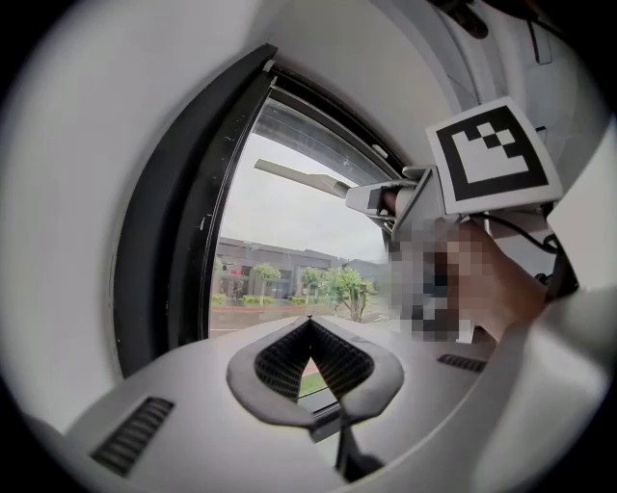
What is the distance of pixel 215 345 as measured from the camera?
5.9cm

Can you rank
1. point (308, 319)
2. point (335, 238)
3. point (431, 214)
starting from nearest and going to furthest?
point (431, 214) < point (308, 319) < point (335, 238)

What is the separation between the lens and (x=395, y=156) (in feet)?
1.43

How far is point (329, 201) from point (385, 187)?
292 mm

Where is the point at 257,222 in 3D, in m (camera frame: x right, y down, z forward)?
(-0.106, -0.047, 0.290)

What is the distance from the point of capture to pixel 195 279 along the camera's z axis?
11.8 centimetres

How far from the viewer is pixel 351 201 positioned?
0.17 meters

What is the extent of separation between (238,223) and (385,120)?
618 mm

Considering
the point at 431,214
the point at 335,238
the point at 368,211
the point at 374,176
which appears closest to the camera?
the point at 431,214

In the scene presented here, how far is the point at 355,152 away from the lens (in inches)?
18.94

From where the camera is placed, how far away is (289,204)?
1.096 feet

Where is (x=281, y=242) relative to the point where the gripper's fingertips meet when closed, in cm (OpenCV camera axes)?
(-6.9, -6.0, 20.4)

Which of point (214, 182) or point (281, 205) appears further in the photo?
point (281, 205)

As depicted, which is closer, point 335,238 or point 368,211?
point 368,211

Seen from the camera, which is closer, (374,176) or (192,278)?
(192,278)

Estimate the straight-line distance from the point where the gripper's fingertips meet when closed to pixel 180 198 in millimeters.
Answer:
167

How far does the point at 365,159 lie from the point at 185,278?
64.7 cm

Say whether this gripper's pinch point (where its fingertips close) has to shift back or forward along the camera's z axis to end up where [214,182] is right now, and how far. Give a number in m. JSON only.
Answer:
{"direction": "forward", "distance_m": 0.028}

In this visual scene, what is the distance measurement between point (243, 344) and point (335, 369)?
0.06 meters

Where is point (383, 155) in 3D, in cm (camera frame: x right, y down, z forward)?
(25.4, -30.9, 42.1)

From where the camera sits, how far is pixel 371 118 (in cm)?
41.4

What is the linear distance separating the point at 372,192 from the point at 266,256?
0.23 metres

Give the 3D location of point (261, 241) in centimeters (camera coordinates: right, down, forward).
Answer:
(-9.7, -0.9, 29.0)

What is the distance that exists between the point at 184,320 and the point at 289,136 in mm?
450

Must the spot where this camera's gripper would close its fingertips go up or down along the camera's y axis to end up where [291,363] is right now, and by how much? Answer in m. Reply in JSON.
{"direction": "down", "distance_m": 0.023}

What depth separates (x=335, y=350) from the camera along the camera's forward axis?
75 millimetres

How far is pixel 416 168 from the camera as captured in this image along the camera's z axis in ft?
0.26
